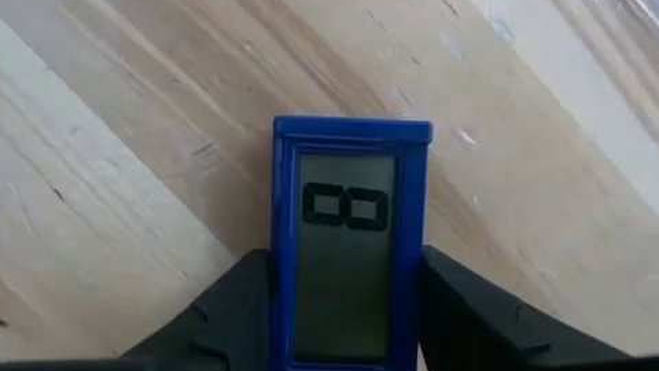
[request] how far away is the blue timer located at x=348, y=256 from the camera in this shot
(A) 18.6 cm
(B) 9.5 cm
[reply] (B) 9.5 cm
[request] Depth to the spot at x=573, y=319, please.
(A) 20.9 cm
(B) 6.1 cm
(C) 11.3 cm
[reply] (C) 11.3 cm
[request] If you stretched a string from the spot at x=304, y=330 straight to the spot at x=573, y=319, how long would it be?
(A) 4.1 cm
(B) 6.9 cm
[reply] (B) 6.9 cm
